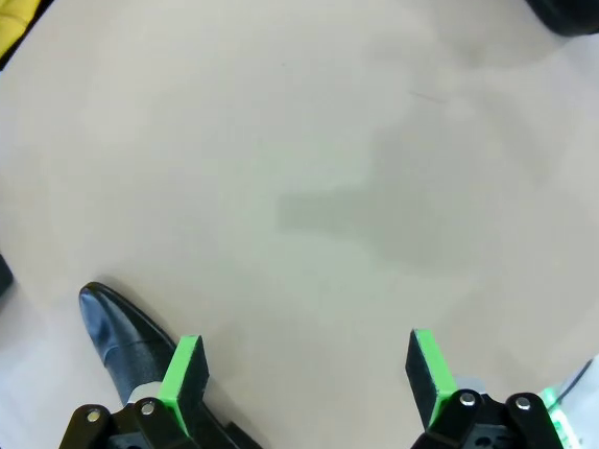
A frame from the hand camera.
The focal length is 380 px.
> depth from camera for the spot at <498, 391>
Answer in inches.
~11.8 in
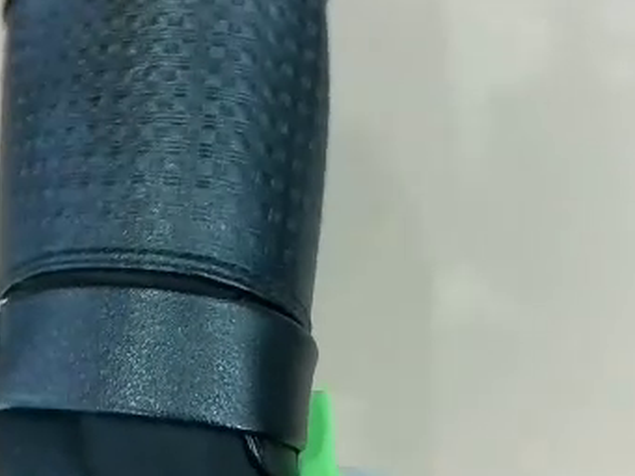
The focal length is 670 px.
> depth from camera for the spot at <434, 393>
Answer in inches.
~13.6 in
